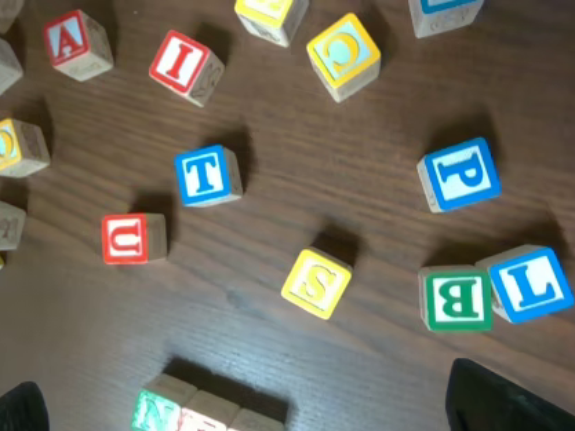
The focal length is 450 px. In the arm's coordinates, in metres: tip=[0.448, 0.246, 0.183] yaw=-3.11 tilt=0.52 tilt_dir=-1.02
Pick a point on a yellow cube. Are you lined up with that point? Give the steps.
Yellow cube: at (317, 280)
Where the gripper would land: (312, 313)
Offset right in the image ≈ 0.003 m
Offset up in the image ≈ 0.019 m
Image right, in the arm's axes = (cos(yaw), sin(yaw)) = (cos(-3.11), sin(-3.11)) = (-1.000, -0.032)
Image up, in the arm's axes = (-sin(yaw), cos(yaw)) = (0.032, -1.000)
Move = offset right * image right + offset up * image up = 0.003 * (-1.000, -0.032) + 0.019 * (0.032, -1.000) = (-0.002, -0.019) m
New position = tip + move = (0.448, 0.246) + (-0.002, -0.019) = (0.446, 0.227) m
Distance to move = sqrt((-0.002)^2 + (-0.019)^2) = 0.019 m
Lined up (within 0.02 m)? 0.019 < 0.02, so yes
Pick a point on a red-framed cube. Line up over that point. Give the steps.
Red-framed cube: at (134, 232)
Where the gripper would land: (312, 313)
Offset right in the image ≈ -0.108 m
Offset up in the image ≈ 0.045 m
Image right, in the arm's axes = (cos(yaw), sin(yaw)) = (cos(-3.11), sin(-3.11)) = (-1.000, -0.032)
Image up, in the arm's axes = (-sin(yaw), cos(yaw)) = (0.032, -1.000)
Move = offset right * image right + offset up * image up = -0.108 * (-1.000, -0.032) + 0.045 * (0.032, -1.000) = (0.109, -0.042) m
New position = tip + move = (0.448, 0.246) + (0.109, -0.042) = (0.557, 0.204) m
Distance to move = sqrt(0.109^2 + (-0.042)^2) = 0.117 m
Lined up before moving (within 0.02 m)? 0.117 >= 0.02, so no
